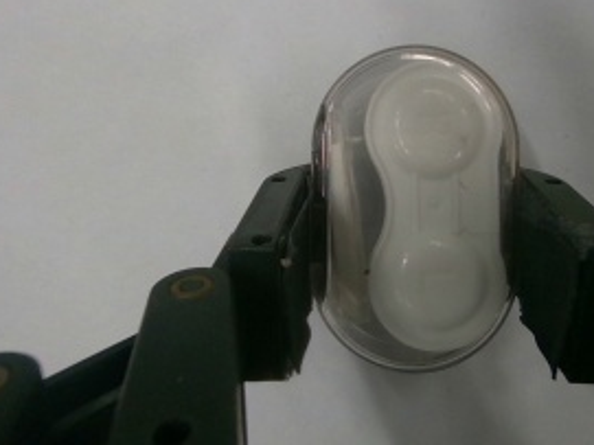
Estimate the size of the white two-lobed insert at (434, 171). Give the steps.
Real size ~ 4.9 cm
Edge pixels: (432, 60), (439, 349)
Size in the image = sqrt((439 - 432)**2 + (349 - 60)**2) = 289 px
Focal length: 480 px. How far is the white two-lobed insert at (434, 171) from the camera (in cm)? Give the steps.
Depth = focal length * real size / size in the image = 480 * 4.9 / 289 = 8.1 cm
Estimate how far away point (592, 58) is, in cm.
12.7
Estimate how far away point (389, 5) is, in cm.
12.9
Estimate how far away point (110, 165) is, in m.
0.127
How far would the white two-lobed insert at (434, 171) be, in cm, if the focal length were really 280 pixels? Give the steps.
Depth = focal length * real size / size in the image = 280 * 4.9 / 289 = 4.7 cm
